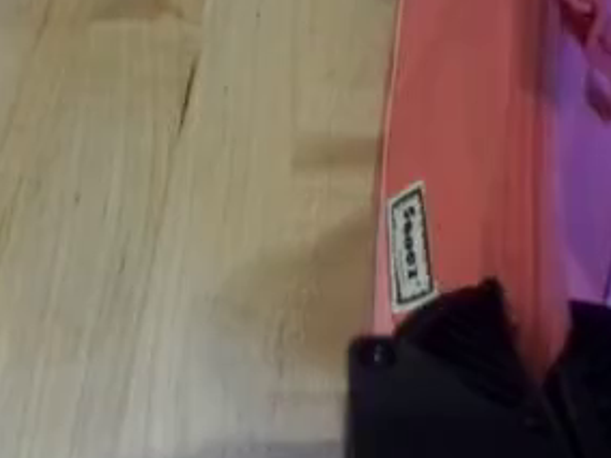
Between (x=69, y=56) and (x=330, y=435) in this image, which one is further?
(x=69, y=56)

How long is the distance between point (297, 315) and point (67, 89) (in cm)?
13.2

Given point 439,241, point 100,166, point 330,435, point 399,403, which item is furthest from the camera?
point 100,166

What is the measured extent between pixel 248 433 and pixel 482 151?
0.128 m

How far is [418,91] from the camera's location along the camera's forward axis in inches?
8.67

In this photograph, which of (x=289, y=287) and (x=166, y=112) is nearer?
(x=289, y=287)

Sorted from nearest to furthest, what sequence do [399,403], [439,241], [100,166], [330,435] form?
[399,403] → [439,241] → [330,435] → [100,166]

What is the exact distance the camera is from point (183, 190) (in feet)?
0.971

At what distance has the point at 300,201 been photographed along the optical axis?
0.951 feet

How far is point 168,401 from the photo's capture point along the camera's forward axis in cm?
26.7

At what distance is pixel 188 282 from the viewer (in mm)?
282

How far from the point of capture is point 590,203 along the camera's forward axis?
206 millimetres

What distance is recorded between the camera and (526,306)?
17.7cm

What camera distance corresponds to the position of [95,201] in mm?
297

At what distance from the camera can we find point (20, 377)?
0.275 m

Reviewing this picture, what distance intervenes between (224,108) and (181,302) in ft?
0.258

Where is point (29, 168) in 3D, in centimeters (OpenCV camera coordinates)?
(-10.5, -2.3, 30.5)

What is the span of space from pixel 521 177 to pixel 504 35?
3.7 cm

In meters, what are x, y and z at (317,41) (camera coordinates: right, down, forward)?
(0.005, -0.074, 0.315)

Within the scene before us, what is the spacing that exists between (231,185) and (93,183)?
5.3cm

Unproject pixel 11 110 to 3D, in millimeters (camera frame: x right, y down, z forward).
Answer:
(-115, -46, 315)

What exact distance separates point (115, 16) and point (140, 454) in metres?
0.177

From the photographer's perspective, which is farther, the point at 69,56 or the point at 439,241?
the point at 69,56
